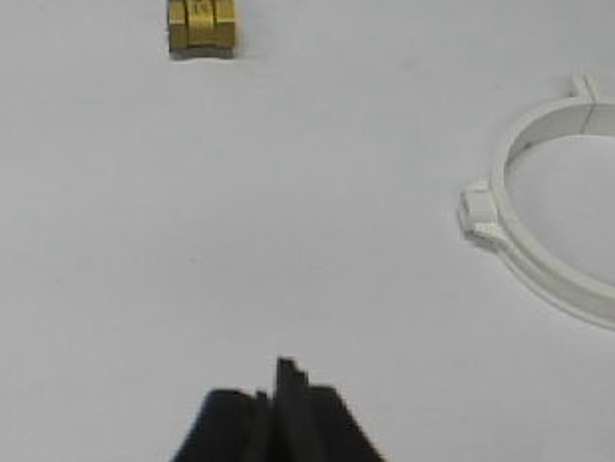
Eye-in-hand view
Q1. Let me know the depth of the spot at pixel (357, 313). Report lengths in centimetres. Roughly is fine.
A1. 41

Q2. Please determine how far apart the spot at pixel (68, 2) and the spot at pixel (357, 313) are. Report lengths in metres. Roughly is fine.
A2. 0.24

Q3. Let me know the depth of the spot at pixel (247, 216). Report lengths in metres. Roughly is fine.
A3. 0.43

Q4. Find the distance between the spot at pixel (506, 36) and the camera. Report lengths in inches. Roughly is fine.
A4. 21

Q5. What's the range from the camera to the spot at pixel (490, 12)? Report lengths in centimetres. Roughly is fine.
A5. 53

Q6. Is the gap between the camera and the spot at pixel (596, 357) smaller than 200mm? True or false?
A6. false

